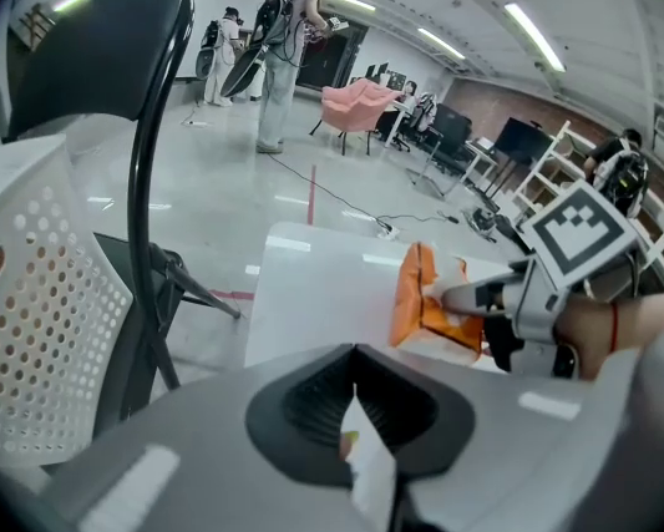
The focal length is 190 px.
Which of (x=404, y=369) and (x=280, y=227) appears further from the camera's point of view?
(x=280, y=227)

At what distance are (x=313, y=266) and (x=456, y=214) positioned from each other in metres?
2.116

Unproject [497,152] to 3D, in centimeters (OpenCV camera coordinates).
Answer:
(328.2, -224.7, 252.2)

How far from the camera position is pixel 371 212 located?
4.080ft

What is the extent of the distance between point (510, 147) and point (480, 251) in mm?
2716

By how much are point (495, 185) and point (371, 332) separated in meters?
4.235

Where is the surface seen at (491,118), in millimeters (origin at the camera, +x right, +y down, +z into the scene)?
(3543, -3305, 2607)

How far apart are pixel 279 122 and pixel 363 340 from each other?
1657mm

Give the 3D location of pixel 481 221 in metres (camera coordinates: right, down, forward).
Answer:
(1.719, -0.500, 1.741)

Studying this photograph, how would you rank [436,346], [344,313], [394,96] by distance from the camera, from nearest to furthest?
[436,346]
[344,313]
[394,96]

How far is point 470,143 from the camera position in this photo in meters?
2.798

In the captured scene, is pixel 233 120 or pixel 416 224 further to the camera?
pixel 233 120

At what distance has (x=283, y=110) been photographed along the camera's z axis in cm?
117.6

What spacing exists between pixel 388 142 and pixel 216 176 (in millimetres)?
2706

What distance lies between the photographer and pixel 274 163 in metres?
1.304

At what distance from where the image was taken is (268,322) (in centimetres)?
21.8

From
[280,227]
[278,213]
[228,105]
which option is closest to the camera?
[280,227]

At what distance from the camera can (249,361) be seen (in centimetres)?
18.6

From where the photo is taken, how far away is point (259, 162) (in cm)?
126.1

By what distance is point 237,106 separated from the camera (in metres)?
2.133

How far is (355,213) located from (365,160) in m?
1.152

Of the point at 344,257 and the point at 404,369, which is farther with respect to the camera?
the point at 344,257

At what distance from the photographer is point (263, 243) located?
833mm
